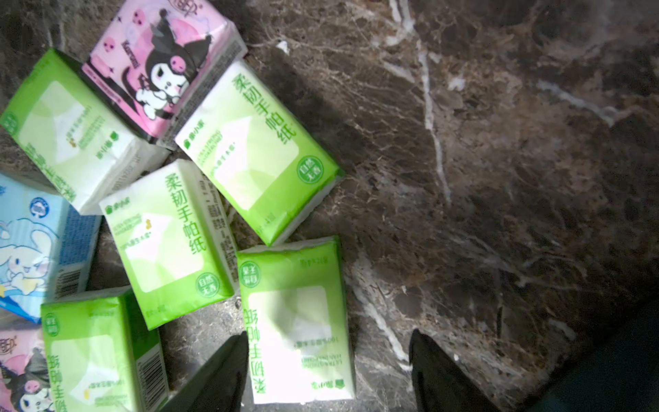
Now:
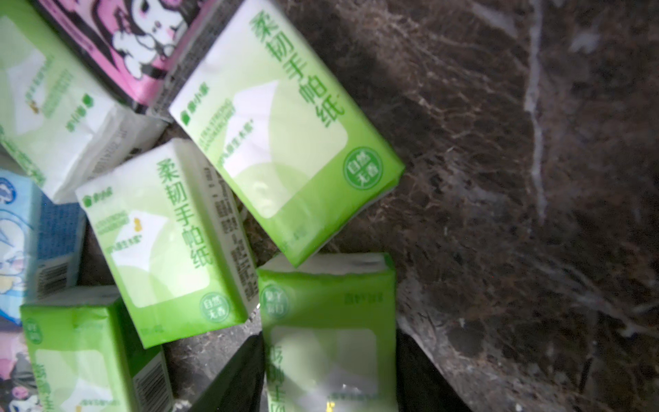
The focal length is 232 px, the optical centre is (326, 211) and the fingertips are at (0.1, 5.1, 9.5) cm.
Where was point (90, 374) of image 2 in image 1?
[100, 357]
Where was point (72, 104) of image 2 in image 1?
[102, 139]
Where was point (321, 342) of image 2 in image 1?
[286, 300]
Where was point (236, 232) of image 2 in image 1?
[224, 229]
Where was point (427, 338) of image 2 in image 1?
[379, 306]
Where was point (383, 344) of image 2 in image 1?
[331, 296]
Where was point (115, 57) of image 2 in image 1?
[136, 105]
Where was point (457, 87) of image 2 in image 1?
[379, 116]
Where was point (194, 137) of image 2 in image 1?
[193, 157]
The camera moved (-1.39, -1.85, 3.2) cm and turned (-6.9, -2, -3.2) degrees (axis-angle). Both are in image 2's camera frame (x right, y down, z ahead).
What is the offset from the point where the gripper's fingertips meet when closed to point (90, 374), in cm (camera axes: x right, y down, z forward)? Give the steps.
In image 1: (100, 357)
Lens distortion: small
With the camera's turn undone = (100, 357) rotated by (6.9, 2, 3.2) degrees = (122, 306)
Disparity in y = 306 - 374 = -68 px
Pixels from centre = 306 - 211 = 95 px
Depth = (focal length · move down - pixels from centre · move ahead) / disparity = (232 · (-1.85) - 95 · 3.2) / (-68) = (-429.2 - 304) / (-68) = -733.2 / (-68) = 10.8 cm
Right of the camera ≈ -11.0 cm
Down from the camera ≈ 7.1 cm
Offset = (right, down, depth) - fingertips = (-11.0, 7.1, 10.8) - (0.1, 5.1, 9.5) = (-11.1, 2.0, 1.3) cm
Would closing now pinch that exact spot? no
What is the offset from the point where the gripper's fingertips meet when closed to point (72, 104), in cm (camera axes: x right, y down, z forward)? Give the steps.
In image 1: (102, 139)
Lens distortion: small
With the camera's turn undone = (102, 139) rotated by (6.9, 2, 3.2) degrees = (112, 97)
Disparity in x = 112 - 72 = 40 px
Pixels from centre = 112 - 326 = -214 px
Depth = (focal length · move right - pixels from centre · move ahead) / disparity = (232 · (-1.39) - (-214) · 3.2) / 40 = (-322.48 - (-684.8)) / 40 = 362.32 / 40 = 9.1 cm
Right of the camera ≈ -10.0 cm
Down from the camera ≈ -3.9 cm
Offset = (right, down, depth) - fingertips = (-10.0, -3.9, 9.1) - (0.1, 5.1, 9.5) = (-10.1, -9.0, -0.4) cm
Would closing now pinch that exact spot? no
